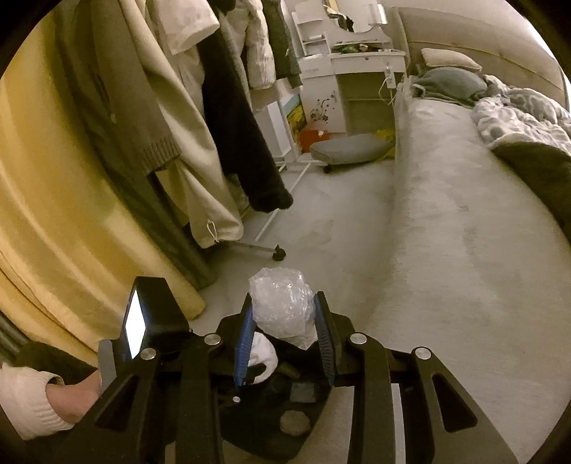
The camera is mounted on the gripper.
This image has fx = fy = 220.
is the camera less than 52 centimetres away from the grey floor cushion located at x=348, y=148
True or false?
false
camera to the rack located at x=278, y=254 distance pls
Don't use digits.
eighty-one centimetres
Please determine how far apart the grey floor cushion located at x=348, y=148 and the rack located at x=278, y=254 are. Don't use digits.
seventy-seven centimetres
Not the pixel distance, the real one: how far is the spot at x=438, y=112 from the spot at x=237, y=96? Don't use digits.
sixty-one centimetres
At what distance from the camera does the spot at x=173, y=131 appear? Don't use digits.
thirty-four centimetres
How much is the distance from the spot at x=216, y=336 to the spot at x=308, y=393? Don't use digits.
fifty centimetres
